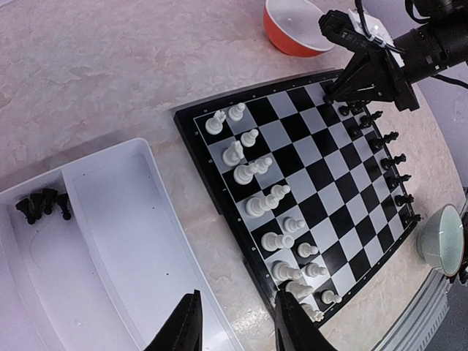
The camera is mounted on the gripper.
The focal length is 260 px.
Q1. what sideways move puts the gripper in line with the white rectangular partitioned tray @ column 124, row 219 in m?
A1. 0.10 meters left

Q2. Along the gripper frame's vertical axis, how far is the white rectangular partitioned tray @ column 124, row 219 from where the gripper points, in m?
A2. 0.05 meters down

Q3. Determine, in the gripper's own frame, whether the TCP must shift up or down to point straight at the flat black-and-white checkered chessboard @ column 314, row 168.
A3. down

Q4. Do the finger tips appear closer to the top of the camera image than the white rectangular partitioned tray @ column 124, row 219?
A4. no

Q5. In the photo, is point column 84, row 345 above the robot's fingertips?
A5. no

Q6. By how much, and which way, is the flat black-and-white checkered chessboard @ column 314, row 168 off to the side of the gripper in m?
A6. 0.09 meters right

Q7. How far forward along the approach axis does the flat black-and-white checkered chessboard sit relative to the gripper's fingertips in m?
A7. 0.20 meters

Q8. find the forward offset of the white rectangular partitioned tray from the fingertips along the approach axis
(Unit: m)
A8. 0.12 meters

